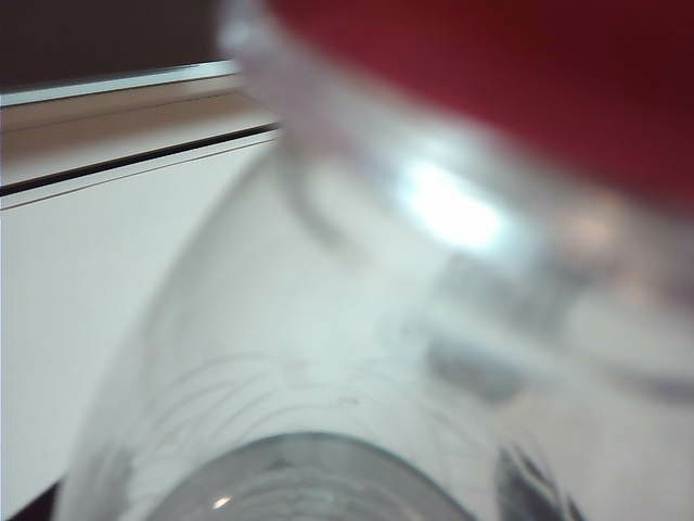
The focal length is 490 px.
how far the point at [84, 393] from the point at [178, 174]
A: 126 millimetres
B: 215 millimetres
B
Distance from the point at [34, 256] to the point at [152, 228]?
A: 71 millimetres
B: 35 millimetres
A
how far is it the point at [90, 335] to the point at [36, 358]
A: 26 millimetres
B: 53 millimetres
A
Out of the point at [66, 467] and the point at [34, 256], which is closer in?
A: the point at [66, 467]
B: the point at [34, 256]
A
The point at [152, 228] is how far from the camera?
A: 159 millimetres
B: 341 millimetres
B
